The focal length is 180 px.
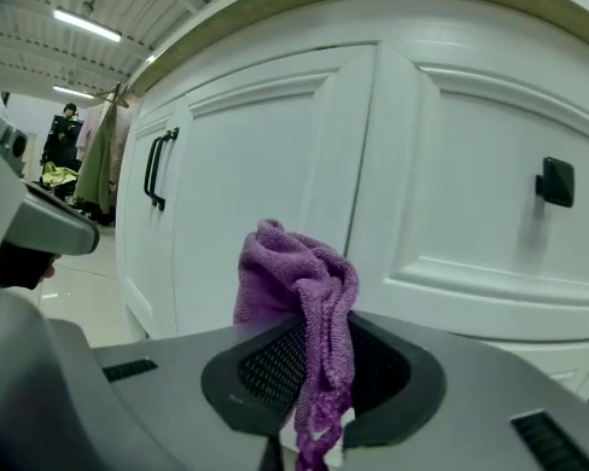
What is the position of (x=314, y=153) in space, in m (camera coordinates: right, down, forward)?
(0.014, -0.061, 0.128)

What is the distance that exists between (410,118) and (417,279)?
0.105 meters

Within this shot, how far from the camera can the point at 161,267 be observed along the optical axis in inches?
10.42

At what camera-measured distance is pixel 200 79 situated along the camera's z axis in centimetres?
20.6

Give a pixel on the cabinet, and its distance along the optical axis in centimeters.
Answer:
(479,193), 7.4 centimeters

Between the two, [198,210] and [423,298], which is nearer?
[423,298]

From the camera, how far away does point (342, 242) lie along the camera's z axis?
120 mm

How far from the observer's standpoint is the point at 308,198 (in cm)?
13.2

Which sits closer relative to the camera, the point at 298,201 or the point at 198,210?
the point at 298,201

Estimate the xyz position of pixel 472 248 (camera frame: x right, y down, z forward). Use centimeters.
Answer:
(10.7, 1.0, 8.0)

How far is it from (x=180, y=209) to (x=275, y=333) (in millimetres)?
218

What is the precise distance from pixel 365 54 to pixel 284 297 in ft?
0.623

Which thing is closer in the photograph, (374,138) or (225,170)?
(374,138)

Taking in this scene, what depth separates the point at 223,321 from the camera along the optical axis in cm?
19.7

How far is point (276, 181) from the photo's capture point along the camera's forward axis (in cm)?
14.7

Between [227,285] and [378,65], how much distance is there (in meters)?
0.239

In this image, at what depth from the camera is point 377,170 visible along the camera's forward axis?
0.103 meters

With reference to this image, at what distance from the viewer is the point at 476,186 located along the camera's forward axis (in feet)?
0.246
